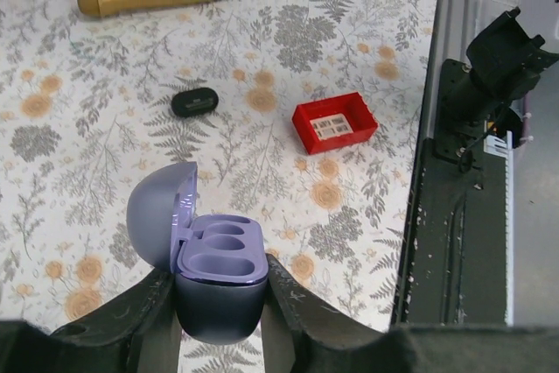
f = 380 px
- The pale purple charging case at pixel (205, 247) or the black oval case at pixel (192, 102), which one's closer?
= pale purple charging case
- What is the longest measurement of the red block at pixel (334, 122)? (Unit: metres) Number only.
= 0.108
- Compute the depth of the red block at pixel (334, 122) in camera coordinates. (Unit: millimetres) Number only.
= 546
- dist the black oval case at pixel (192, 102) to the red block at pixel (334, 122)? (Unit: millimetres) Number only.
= 207
